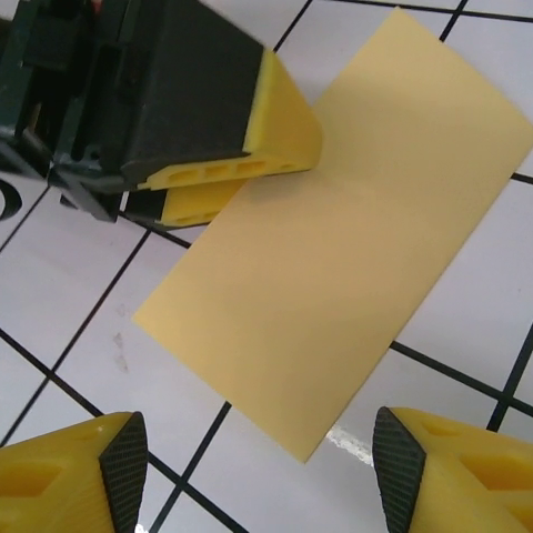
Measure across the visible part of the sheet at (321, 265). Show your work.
Actual size ≈ 19.3 cm
Opposite edges: (217, 391), (479, 74)
Apparent size = √((479 − 217)² + (391 − 74)²) = 411 px
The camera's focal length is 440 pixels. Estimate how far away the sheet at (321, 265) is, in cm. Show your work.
Distance from the camera = focal length × actual size ÷ apparent size = 440 × 19.3 ÷ 411 = 20.7 cm
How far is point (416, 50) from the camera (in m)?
0.20
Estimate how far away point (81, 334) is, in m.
0.25
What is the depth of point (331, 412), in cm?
18.8
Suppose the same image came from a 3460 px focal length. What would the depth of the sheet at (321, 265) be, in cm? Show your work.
Distance from the camera = focal length × actual size ÷ apparent size = 3460 × 19.3 ÷ 411 = 162.5 cm
